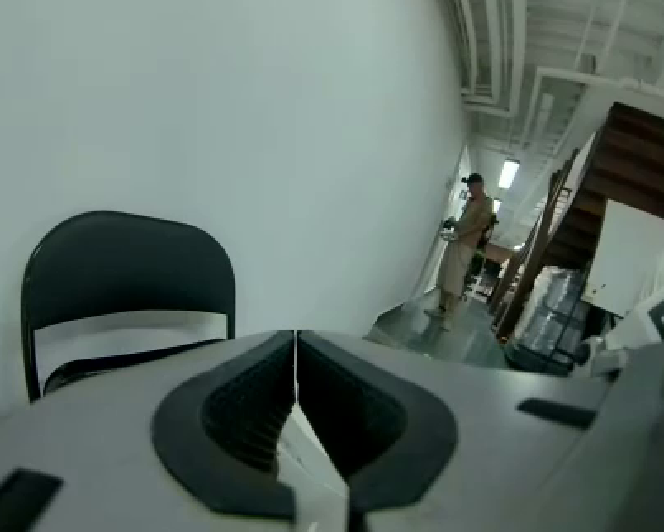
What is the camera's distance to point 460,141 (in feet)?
7.80

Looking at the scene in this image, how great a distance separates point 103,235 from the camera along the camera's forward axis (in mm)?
326

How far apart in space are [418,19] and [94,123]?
1.50 m

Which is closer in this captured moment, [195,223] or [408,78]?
[195,223]

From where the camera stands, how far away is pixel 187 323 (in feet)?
2.02

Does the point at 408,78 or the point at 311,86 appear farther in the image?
the point at 408,78

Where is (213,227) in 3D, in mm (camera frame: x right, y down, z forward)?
(-282, -86, 552)

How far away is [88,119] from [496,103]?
2841mm

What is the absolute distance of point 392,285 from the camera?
2096mm

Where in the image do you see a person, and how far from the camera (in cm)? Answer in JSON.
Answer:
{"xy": [473, 238], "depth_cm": 296.7}

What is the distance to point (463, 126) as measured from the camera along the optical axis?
91.80 inches

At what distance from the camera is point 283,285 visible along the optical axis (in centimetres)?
88.2

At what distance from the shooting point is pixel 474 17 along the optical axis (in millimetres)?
1146

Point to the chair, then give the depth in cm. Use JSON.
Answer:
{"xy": [129, 296], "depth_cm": 39.1}

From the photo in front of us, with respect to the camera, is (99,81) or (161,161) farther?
(161,161)

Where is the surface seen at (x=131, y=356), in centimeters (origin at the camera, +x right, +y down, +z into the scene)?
(-34.1, 17.9, 36.2)

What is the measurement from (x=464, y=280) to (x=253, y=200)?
303.7 cm

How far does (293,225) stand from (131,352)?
580mm

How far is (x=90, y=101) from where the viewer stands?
0.23 meters
